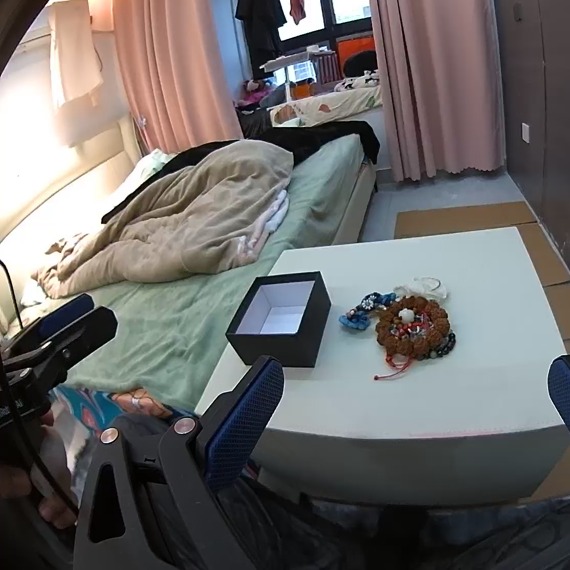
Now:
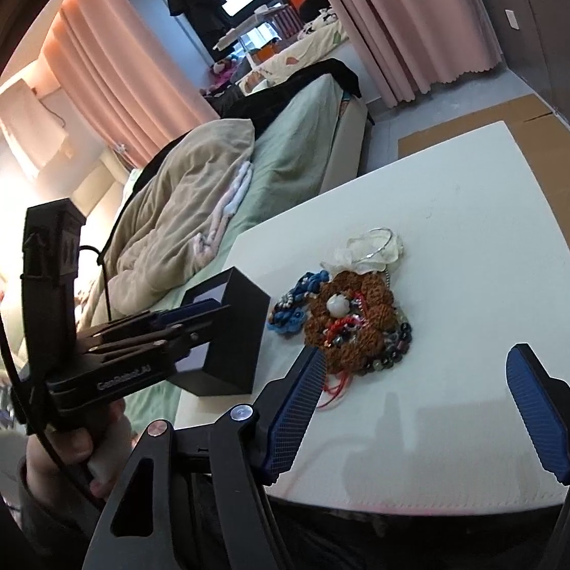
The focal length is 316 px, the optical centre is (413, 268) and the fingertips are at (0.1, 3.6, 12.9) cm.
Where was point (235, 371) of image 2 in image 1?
[308, 346]
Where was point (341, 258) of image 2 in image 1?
[412, 287]
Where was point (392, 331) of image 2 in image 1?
[445, 336]
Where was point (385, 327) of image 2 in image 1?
[444, 331]
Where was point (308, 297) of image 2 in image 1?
[379, 307]
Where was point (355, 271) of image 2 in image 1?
[423, 297]
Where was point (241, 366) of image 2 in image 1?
[311, 345]
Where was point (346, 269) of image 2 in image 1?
[416, 294]
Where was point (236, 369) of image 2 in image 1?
[308, 345]
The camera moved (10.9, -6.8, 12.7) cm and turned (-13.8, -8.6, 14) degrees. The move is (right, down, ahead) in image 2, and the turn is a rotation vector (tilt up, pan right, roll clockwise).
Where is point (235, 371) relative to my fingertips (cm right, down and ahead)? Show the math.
In image 1: (308, 346)
Lens distortion: too large to triangulate
Depth by eye ≈ 24.0 cm
Right of the camera ≈ -16.1 cm
Down from the camera ≈ 9.3 cm
Offset = (right, down, depth) - fingertips = (-16.1, 9.3, 24.0) - (0.1, 3.6, 12.9) = (-16.2, 5.7, 11.1) cm
Between the fingers? no
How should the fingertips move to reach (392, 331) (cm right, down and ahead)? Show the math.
In image 1: (445, 336)
Lens distortion: small
With the camera's turn undone = (445, 336) rotated by (13.8, 8.6, -14) degrees = (499, 245)
Disparity in x = 499 - 392 = 107 px
Pixels from centre = 499 - 413 = 86 px
Depth = (focal length * move right - pixels from centre * move ahead) / disparity = (316 * 10.9 - 86 * 12.7) / 107 = (3444.4 - 1092.2) / 107 = 2352.2 / 107 = 22.0 cm
Right of the camera = (x - centre x) * depth / focal length = (392 - 413) * 22.0 / 316 = -1.5 cm
Down from the camera = (y - centre y) * depth / focal length = (331 - 268) * 22.0 / 316 = 4.4 cm
Offset = (right, down, depth) - fingertips = (-1.5, 4.4, 22.0) - (0.1, 3.6, 12.9) = (-1.6, 0.8, 9.1) cm
Between the fingers? no
